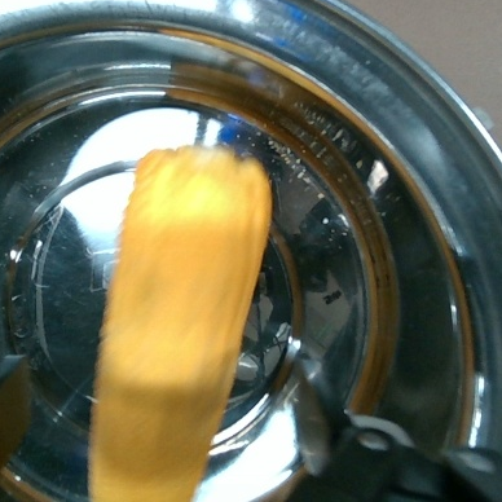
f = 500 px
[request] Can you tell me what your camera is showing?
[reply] A blurry, yellow, corn-like object is over a shiny, round metal bowl or pan, with dark gripper parts at the edge of the view.
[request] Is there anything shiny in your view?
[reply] Yes, there is.
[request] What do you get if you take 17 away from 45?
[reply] Taking 17 away from 45 leaves 28.
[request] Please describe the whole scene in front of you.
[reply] A long yellow object that looks like an ear of corn appears over a round, reflective metal container. Dark parts that look like my gripper show near the bottom right and at the left edge. A plain brownish surface is visible in the top right corner.
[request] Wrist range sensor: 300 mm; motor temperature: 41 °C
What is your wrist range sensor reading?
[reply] My wrist range sensor reads 300 mm.
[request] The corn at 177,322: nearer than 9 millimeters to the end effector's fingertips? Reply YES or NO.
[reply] NO.
